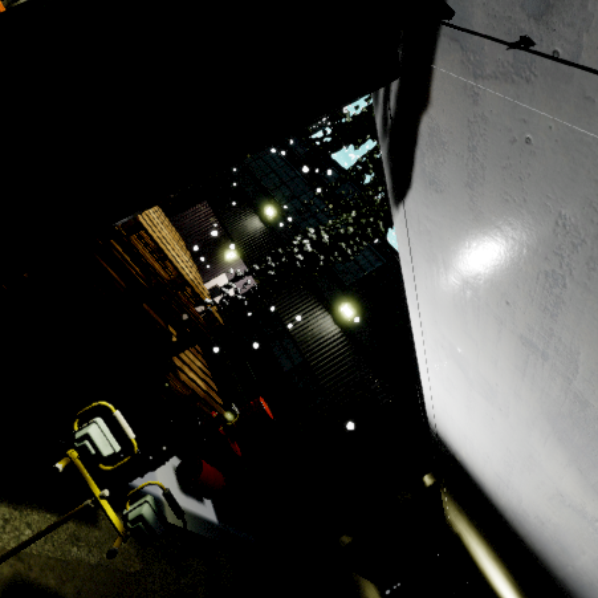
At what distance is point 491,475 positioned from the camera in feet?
22.1

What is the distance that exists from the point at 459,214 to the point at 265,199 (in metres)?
14.5

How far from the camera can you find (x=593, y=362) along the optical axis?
2712mm

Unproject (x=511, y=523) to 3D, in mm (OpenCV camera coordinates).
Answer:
(3718, 3893, 7259)

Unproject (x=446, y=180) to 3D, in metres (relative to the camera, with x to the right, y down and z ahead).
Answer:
(1.15, -0.92, 3.17)

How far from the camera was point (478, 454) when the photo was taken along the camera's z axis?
6772 millimetres

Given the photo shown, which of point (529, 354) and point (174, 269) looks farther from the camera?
point (174, 269)

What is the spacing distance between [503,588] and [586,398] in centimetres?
1301

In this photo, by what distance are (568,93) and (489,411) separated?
4224 mm

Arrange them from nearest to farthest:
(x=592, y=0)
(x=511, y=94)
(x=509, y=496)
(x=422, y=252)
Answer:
(x=592, y=0) < (x=511, y=94) < (x=422, y=252) < (x=509, y=496)

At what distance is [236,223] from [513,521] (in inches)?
521

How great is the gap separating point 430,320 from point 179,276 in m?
3.08

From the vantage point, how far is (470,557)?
53.5ft

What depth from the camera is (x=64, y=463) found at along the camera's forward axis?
132 inches

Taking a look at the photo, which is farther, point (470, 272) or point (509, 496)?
point (509, 496)

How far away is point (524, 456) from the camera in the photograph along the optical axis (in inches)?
192

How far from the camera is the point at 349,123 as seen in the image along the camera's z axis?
364cm

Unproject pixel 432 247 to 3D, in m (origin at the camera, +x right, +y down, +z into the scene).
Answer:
(1.32, -0.52, 4.05)

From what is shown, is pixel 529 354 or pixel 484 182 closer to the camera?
pixel 484 182

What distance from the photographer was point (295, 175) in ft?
58.3

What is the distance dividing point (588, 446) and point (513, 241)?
6.42ft

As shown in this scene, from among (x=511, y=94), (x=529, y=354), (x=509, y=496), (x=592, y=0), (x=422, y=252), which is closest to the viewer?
(x=592, y=0)

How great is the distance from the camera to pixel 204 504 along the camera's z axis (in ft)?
32.3
